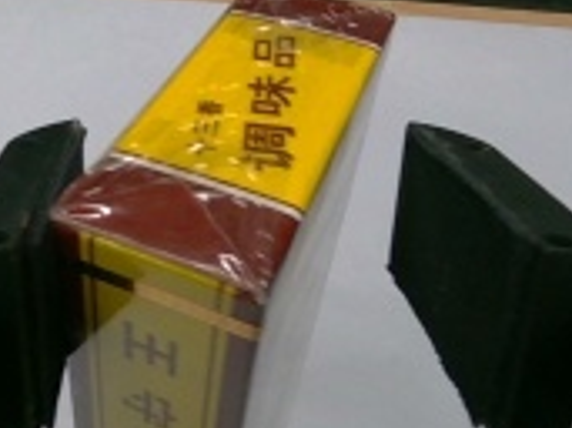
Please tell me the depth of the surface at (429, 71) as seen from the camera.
33 cm

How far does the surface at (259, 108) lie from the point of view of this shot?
9 cm

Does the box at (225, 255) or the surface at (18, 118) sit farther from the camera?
The surface at (18, 118)

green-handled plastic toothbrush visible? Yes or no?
No

